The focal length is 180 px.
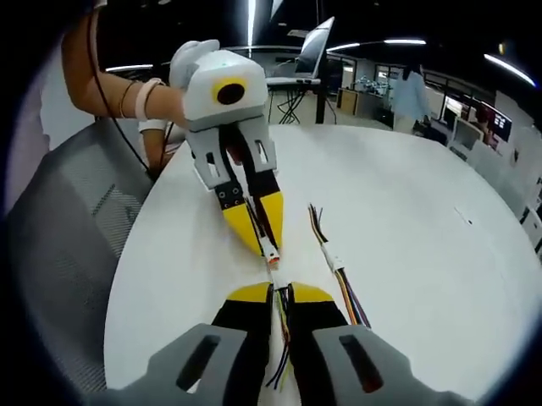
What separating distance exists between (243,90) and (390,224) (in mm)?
230

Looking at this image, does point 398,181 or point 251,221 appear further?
point 398,181

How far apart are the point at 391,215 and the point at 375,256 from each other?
85 millimetres

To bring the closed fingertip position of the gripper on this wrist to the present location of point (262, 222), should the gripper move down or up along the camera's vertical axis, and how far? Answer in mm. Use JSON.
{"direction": "up", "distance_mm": 41}

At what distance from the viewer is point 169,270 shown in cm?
15.3

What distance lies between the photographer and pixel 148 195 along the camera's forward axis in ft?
0.821

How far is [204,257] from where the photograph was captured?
17.0 cm

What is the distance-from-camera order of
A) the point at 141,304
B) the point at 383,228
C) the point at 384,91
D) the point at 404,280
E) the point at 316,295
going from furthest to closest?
the point at 384,91
the point at 383,228
the point at 404,280
the point at 141,304
the point at 316,295

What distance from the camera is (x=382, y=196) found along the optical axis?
0.817 ft

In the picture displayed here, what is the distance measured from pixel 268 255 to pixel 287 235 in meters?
0.052

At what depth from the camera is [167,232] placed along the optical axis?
7.58 inches

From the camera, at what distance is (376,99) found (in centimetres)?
380.2

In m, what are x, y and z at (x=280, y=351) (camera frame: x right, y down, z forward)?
(0.003, 0.113, 0.104)

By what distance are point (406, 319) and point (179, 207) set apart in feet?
0.999

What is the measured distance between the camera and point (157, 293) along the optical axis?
13.1cm

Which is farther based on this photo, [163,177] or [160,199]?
[163,177]

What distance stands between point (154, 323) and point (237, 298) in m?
0.108

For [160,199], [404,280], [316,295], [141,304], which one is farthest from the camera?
[160,199]

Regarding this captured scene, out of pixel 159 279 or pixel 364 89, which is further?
pixel 364 89

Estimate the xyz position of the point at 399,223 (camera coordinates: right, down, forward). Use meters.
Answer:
(0.168, 0.025, 0.204)

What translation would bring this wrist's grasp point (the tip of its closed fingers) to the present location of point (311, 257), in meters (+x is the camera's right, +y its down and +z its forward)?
(0.023, -0.003, 0.045)

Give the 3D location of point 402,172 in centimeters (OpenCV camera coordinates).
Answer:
(27.3, -7.2, 31.6)

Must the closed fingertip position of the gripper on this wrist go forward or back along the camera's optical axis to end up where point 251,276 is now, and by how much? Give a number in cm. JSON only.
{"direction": "forward", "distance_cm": 2.9}

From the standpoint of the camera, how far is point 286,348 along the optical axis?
10.6 cm

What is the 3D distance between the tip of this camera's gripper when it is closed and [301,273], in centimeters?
3.4

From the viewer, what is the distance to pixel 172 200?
9.45 inches

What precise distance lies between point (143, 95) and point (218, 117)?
5.11 inches
